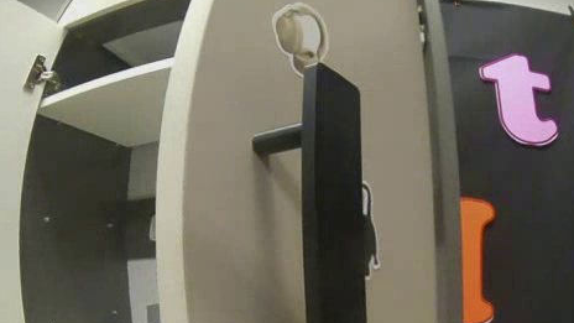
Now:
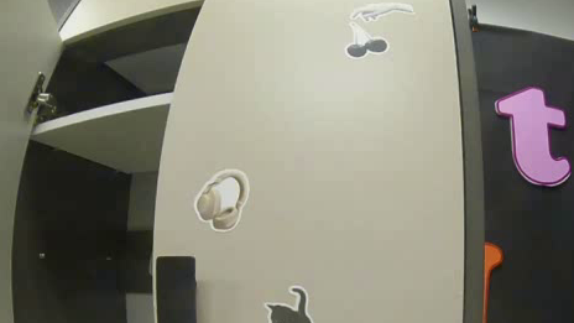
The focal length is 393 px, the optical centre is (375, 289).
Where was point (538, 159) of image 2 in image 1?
[525, 120]
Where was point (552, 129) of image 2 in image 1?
[537, 92]
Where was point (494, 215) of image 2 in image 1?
[485, 175]
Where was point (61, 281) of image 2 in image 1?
[64, 245]
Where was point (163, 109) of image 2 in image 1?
[162, 74]
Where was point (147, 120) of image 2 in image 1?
[147, 87]
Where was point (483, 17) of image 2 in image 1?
out of view
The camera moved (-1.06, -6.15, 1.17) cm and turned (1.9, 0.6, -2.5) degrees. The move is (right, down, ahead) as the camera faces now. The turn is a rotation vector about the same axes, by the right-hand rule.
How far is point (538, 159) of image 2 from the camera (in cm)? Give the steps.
Match in image 1: (525, 120)
Lens distortion: too large to triangulate
Depth ≈ 75.5 cm
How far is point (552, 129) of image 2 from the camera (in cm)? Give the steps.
Match in image 1: (537, 92)
Lens distortion: too large to triangulate
Depth ≈ 76.0 cm
